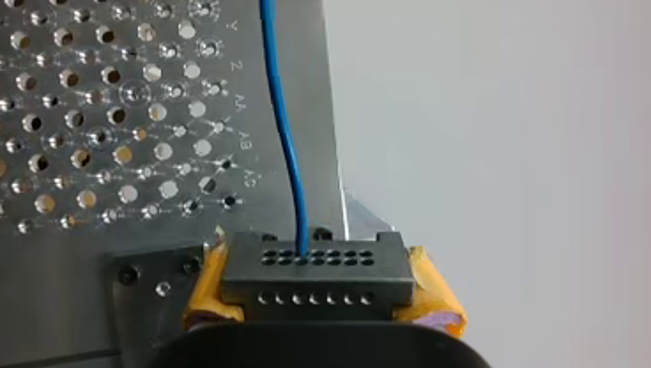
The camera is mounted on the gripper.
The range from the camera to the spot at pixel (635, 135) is 343 mm.
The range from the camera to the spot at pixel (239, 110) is 280 mm.
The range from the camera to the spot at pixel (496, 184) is 333 mm.
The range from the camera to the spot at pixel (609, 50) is 336 mm.
